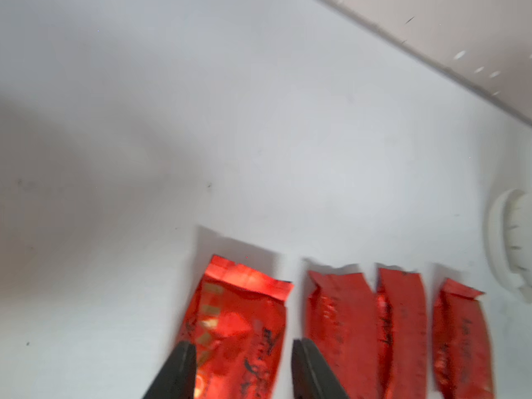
[request] The red foil tea bag at pixel x=341, y=302: how far in front of the fingers, along the direction the hand points?
[reply] Approximately 0.069m.
[request] Sighting down the gripper, is the red foil tea bag at pixel x=341, y=302 within 0.03m of that line? Write 1 for yes and 0 for no.
[reply] 0
